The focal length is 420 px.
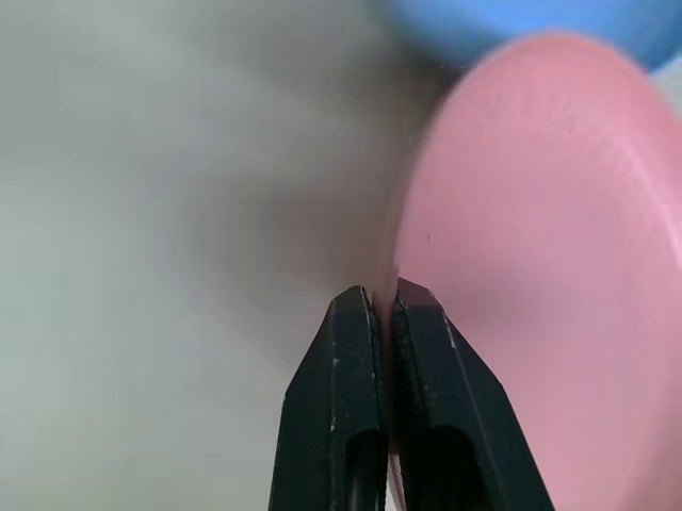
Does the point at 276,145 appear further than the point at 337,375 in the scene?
Yes

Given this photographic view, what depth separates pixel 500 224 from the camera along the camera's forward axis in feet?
0.45

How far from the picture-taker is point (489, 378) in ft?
0.22

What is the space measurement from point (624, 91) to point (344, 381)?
0.17m

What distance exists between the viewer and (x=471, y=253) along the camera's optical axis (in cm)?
12.6

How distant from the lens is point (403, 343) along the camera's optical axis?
7.2cm

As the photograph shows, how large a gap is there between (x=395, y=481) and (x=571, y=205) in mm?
128

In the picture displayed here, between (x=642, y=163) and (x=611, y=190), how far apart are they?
22 millimetres

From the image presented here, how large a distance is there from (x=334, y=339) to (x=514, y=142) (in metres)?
0.11

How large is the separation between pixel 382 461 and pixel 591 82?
163 millimetres

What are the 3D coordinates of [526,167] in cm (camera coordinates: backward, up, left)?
(-14.5, 3.0, -6.6)

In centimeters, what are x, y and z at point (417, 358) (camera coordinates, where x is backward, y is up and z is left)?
(-6.7, -1.6, -1.3)

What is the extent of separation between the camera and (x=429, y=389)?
0.06 metres

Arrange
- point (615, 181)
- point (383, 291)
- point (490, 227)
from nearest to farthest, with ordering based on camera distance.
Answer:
point (383, 291) < point (490, 227) < point (615, 181)

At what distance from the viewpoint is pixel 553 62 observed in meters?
0.15

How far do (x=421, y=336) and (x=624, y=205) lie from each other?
0.501ft

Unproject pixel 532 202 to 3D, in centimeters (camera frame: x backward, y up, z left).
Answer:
(-14.7, 1.8, -6.9)

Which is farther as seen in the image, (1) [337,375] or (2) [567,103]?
(2) [567,103]

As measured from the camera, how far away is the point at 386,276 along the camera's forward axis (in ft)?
0.29

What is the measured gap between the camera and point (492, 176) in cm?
13.6

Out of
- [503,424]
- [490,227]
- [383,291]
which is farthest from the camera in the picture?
[490,227]

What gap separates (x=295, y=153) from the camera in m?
0.18

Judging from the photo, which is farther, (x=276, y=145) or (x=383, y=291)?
(x=276, y=145)
